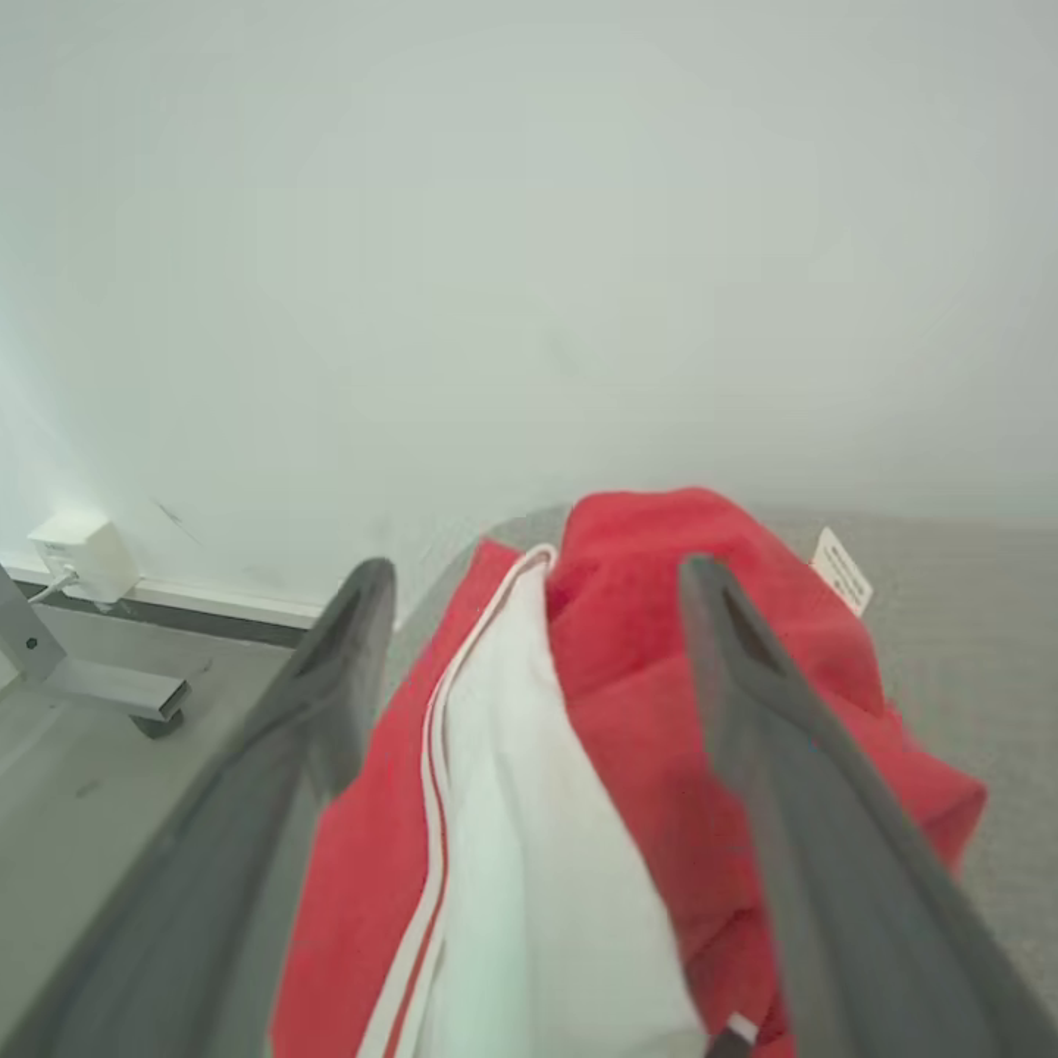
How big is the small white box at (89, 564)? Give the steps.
Real span ≈ 11.3 cm
Edges: (60, 514), (111, 602)
Apparent span = √((111 - 60)² + (602 - 514)²) = 102 px
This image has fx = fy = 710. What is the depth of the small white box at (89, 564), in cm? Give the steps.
Depth = focal length × real span / apparent span = 710 × 11.3 / 102 = 78.7 cm
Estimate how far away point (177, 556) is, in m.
0.767
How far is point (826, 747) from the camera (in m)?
0.073
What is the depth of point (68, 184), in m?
0.550
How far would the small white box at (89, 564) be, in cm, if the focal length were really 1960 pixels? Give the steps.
Depth = focal length × real span / apparent span = 1960 × 11.3 / 102 = 217.1 cm
